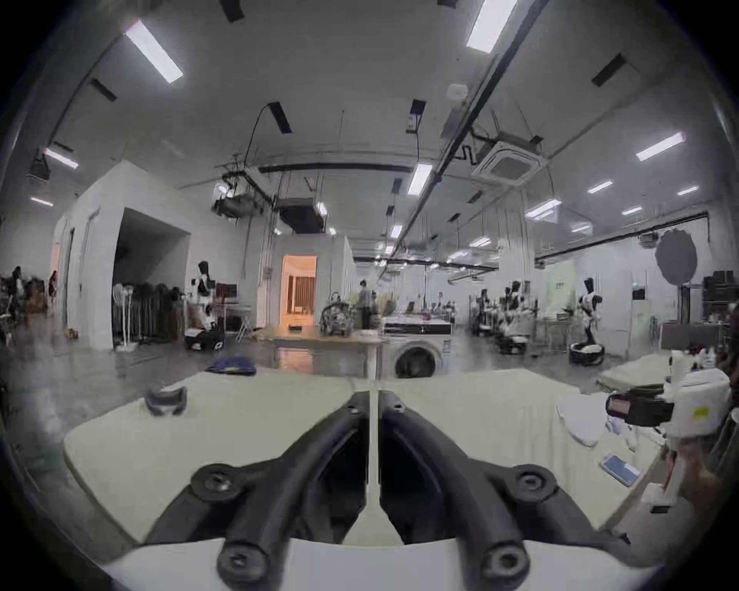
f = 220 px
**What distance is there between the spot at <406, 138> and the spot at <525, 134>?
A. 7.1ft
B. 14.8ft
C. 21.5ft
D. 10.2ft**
D. 10.2ft

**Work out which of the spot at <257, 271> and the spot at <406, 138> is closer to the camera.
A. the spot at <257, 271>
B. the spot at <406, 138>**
B. the spot at <406, 138>

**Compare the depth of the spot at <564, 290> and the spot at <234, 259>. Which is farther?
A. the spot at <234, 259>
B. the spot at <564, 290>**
A. the spot at <234, 259>

